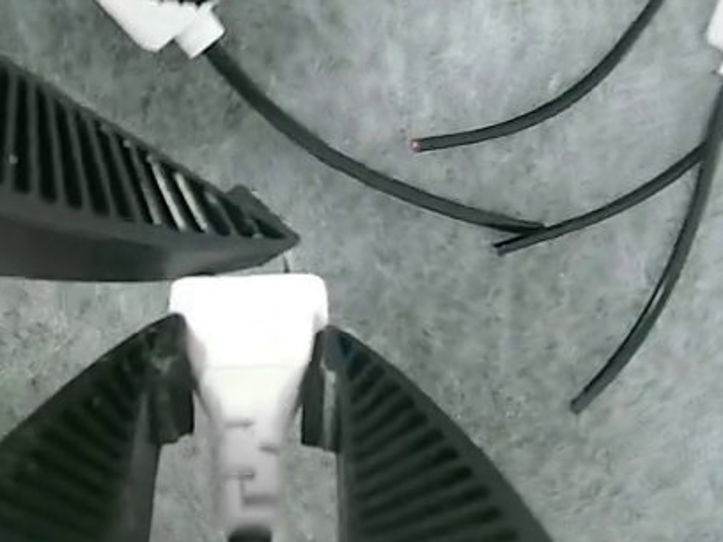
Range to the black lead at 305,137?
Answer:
About 0.245 m
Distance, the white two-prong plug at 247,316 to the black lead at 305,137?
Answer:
About 0.124 m
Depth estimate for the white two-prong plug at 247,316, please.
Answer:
About 0.131 m
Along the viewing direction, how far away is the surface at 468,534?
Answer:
About 0.091 m
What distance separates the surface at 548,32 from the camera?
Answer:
About 0.268 m
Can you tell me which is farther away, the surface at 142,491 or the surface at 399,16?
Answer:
The surface at 399,16
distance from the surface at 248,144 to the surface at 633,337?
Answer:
About 0.164 m
